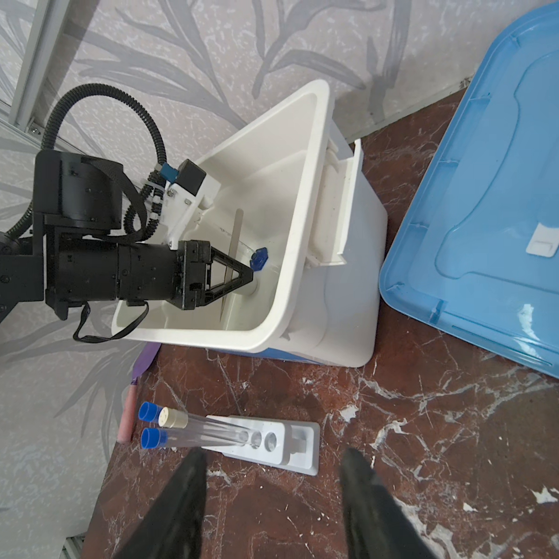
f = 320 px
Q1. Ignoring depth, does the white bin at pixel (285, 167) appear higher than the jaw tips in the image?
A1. yes

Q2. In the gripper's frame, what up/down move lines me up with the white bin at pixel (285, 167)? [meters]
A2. up by 0.031 m

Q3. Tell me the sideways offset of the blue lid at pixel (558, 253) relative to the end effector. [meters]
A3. right by 0.236 m

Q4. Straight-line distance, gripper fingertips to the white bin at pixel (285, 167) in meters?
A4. about 0.340 m

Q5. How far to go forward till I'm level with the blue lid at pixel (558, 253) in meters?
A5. about 0.171 m

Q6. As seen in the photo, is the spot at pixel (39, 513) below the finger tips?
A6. yes

